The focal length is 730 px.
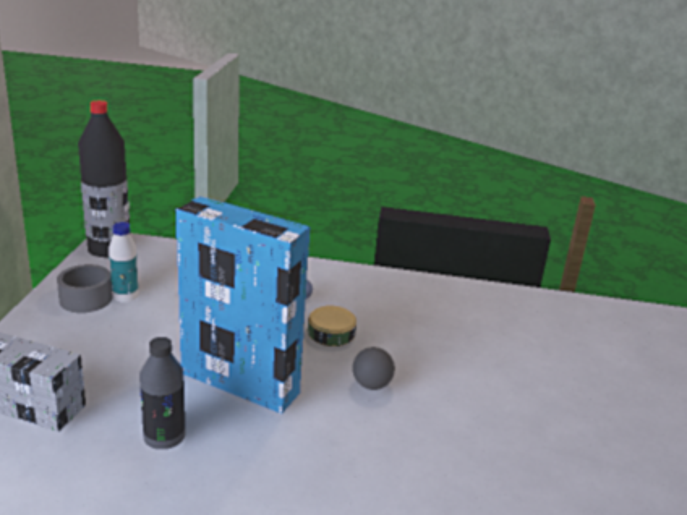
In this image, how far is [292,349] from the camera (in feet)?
3.506

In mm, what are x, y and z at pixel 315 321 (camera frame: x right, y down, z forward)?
(-49, 110, 1264)

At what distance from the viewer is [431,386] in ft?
3.899

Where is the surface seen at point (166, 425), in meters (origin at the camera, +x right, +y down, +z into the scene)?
(-0.241, 0.227, 0.996)

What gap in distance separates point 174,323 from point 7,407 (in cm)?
32.4

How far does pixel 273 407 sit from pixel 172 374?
19.0 centimetres

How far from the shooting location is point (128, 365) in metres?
1.173

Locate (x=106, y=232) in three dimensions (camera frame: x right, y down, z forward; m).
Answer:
(-0.474, -0.050, 1.447)

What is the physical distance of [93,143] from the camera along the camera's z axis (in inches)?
53.68

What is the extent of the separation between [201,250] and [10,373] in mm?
312

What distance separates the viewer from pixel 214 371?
3.696ft

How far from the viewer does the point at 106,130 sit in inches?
53.92

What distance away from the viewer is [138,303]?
1.334 m

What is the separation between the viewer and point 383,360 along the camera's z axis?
1136 mm

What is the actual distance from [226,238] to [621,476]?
0.639 m

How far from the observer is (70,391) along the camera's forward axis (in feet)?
3.383
